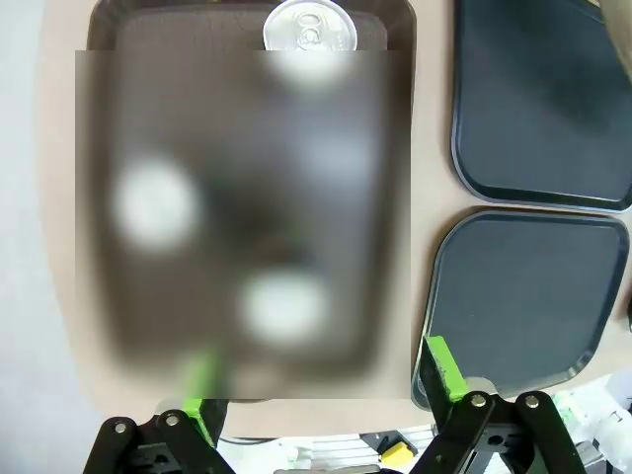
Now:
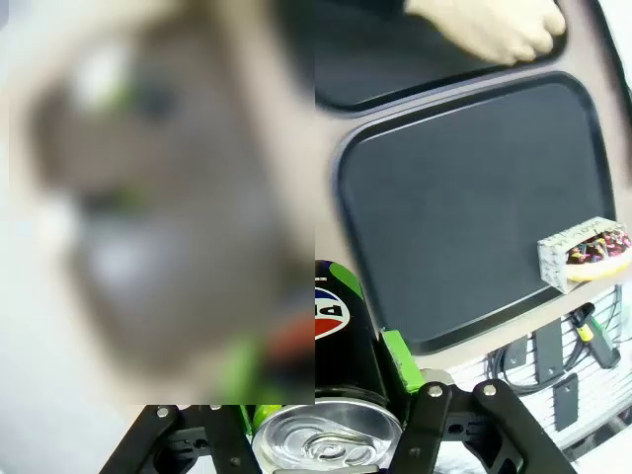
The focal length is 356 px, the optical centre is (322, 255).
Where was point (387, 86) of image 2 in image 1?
[515, 182]
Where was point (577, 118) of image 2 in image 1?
[612, 259]
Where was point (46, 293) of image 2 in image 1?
[37, 234]
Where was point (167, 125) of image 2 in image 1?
[301, 111]
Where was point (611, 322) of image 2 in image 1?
hidden
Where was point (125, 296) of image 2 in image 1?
[154, 279]
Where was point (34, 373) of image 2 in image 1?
out of view
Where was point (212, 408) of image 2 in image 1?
on the gripper
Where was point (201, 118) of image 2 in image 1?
[345, 125]
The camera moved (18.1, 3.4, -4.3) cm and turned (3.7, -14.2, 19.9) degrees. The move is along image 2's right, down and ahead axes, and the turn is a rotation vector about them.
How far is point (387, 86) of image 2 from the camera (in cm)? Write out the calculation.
Match in image 1: (515, 182)
Lens distortion: too large to triangulate
Estimated depth ≈ 33.0 cm
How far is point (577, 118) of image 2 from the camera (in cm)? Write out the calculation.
Match in image 1: (612, 259)
Lens distortion: too large to triangulate
Estimated depth ≈ 33.2 cm
